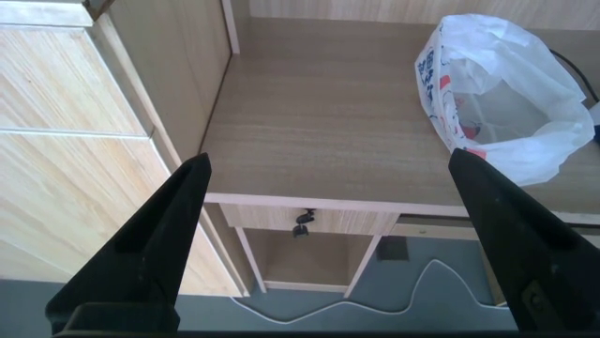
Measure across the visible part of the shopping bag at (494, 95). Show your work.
Physical size ≈ 27.7 cm
Edges: (432, 32), (562, 163)
Size in pixels = √((562 − 432)² + (163 − 32)²) = 185 px
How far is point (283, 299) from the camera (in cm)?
103.8
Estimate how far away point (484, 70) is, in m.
0.585
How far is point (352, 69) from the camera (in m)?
0.612
